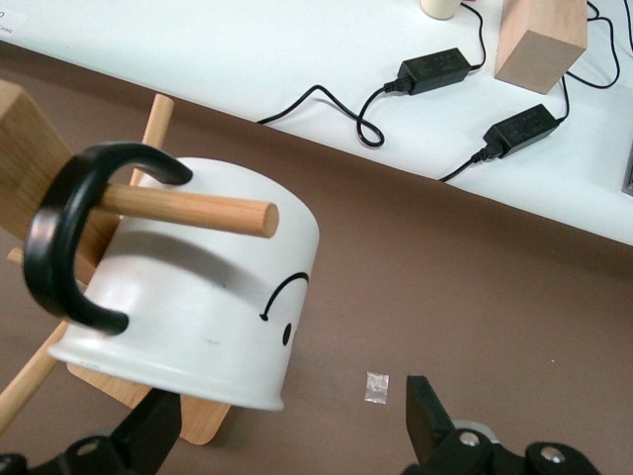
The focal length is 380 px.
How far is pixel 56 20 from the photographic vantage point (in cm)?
55.4

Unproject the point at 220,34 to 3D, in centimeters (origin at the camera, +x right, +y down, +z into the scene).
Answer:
(-15.5, -32.2, 59.0)

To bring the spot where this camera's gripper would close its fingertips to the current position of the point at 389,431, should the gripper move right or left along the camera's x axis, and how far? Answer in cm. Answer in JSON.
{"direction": "right", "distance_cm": 8.1}

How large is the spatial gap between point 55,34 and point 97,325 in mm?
618

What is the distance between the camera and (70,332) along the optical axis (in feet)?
0.428

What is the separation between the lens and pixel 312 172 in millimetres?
500

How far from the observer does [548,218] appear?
0.524m

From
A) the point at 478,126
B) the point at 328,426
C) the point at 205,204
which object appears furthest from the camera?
the point at 478,126

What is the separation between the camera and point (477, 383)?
42.3 centimetres

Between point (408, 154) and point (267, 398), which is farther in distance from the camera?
point (408, 154)

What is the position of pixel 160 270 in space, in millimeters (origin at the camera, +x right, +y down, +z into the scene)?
(-55, 10, 132)

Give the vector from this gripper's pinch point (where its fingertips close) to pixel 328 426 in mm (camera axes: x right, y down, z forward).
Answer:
(19, 123, 220)

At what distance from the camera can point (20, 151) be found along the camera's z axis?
0.350 ft

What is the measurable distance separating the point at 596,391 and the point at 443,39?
22.76 inches

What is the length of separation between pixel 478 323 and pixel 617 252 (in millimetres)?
244

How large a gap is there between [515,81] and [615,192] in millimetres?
234

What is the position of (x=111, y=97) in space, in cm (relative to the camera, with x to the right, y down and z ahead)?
(-27.7, -19.1, 50.4)

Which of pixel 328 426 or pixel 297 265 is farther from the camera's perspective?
pixel 328 426

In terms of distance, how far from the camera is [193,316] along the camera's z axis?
0.425 ft

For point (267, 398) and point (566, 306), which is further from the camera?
point (566, 306)

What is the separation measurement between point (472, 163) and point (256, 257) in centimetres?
49.4

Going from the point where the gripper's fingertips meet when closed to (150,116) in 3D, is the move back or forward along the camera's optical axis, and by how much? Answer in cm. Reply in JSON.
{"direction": "forward", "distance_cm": 4.1}

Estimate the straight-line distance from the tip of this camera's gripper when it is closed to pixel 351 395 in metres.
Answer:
0.258

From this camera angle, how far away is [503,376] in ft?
1.412

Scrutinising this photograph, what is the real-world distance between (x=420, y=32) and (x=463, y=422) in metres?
0.610

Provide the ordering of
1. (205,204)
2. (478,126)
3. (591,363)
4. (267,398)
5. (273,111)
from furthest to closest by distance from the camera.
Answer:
(478,126) > (273,111) > (591,363) > (267,398) > (205,204)

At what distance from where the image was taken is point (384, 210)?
1.618ft
